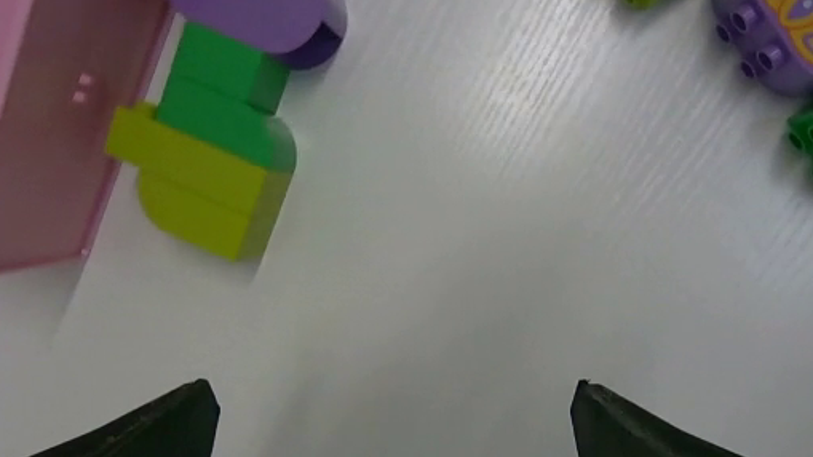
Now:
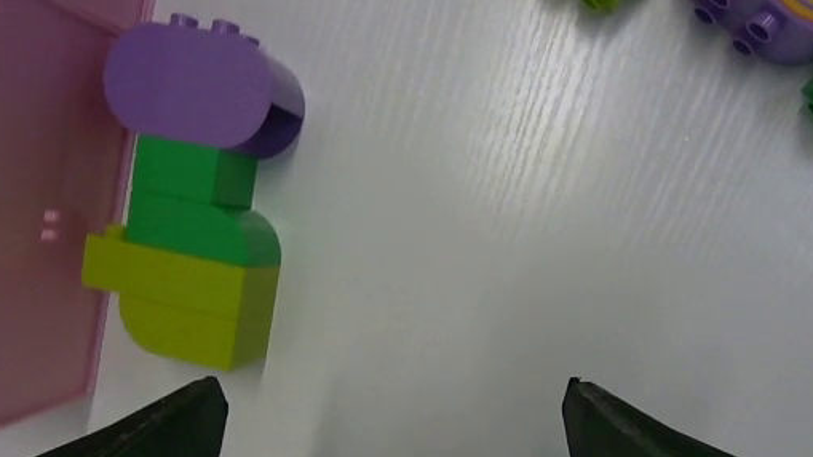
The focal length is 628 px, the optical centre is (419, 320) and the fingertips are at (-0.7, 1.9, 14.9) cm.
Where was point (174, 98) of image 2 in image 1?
out of view
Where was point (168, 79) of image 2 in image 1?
out of view
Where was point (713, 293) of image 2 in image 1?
[671, 279]
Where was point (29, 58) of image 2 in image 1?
out of view
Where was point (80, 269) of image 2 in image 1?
[105, 136]
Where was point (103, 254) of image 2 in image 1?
[130, 128]
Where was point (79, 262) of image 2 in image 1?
[103, 130]
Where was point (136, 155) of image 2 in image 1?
[180, 40]
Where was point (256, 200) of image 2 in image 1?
[281, 108]
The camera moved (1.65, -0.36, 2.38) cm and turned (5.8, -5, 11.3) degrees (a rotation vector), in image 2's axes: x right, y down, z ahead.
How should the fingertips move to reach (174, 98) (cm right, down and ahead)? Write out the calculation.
Same point in image 1: out of view, so can't triangulate
Depth by eye ~ 21.3 cm
Right of the camera = (x - centre x) * depth / focal length = (174 - 419) * 21.3 / 628 = -8.3 cm
Down from the camera = (y - centre y) * depth / focal length = (98 - 320) * 21.3 / 628 = -7.5 cm
From the fingertips = (right, down, depth) - fingertips = (-8.3, -7.5, 21.3) - (-0.7, 1.9, 14.9) = (-7.6, -9.4, 6.4) cm
Between the fingers? no
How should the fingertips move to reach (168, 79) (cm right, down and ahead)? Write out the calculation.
Same point in image 1: out of view, so can't triangulate
Depth by eye ~ 21.2 cm
Right of the camera = (x - centre x) * depth / focal length = (168 - 419) * 21.2 / 628 = -8.5 cm
Down from the camera = (y - centre y) * depth / focal length = (79 - 320) * 21.2 / 628 = -8.1 cm
From the fingertips = (right, down, depth) - fingertips = (-8.5, -8.1, 21.2) - (-0.7, 1.9, 14.9) = (-7.8, -10.0, 6.3) cm
Between the fingers? no
